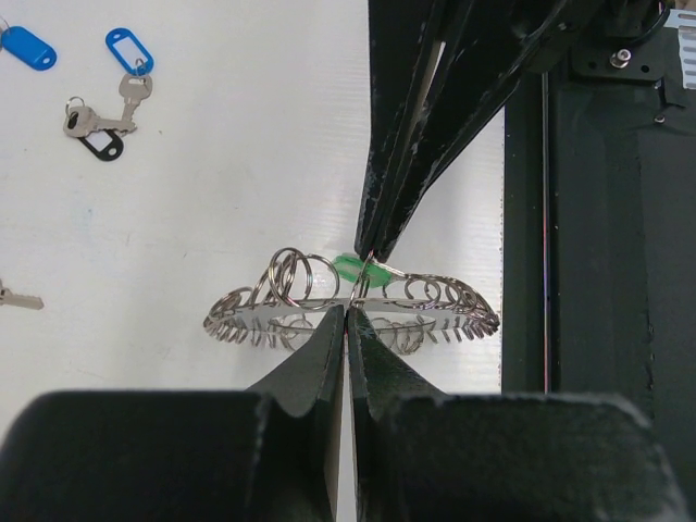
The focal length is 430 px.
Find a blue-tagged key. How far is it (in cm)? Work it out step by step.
Location: (20, 42)
Edge pixels: (21, 58), (35, 37)
Size in pixels = √((35 - 21)² + (58 - 37)²) = 25 px
Real size ≈ 2.0 cm
Distance = focal length × real size / size in pixels = 430 × 2.0 / 25 = 34.4 cm
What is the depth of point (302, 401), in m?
0.07
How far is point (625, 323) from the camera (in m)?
0.29
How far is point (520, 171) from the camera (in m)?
0.32
